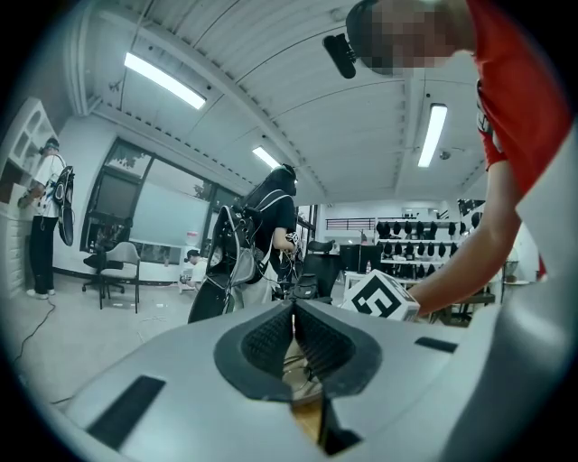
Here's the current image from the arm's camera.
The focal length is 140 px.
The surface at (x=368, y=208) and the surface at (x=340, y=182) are 4.0 metres apart.
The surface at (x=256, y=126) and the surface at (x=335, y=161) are 1.7 metres apart.
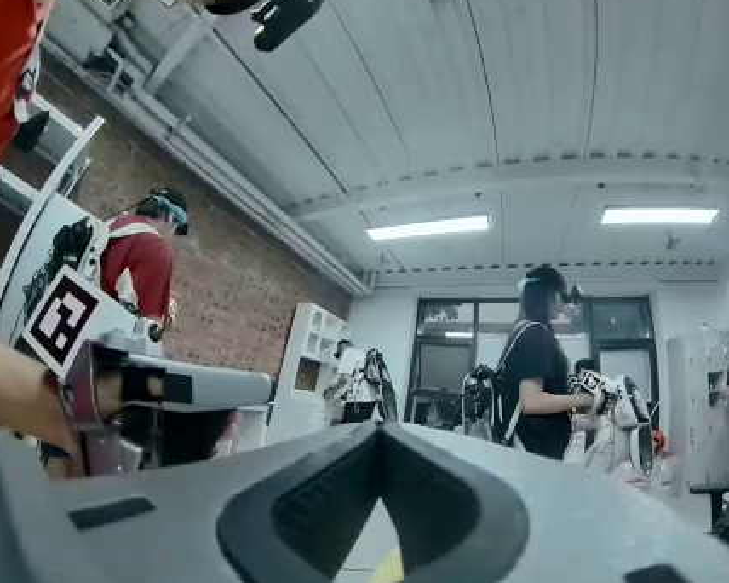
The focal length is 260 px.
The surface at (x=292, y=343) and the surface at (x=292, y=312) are 0.4 metres apart.
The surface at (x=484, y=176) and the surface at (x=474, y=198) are 0.5 metres apart.
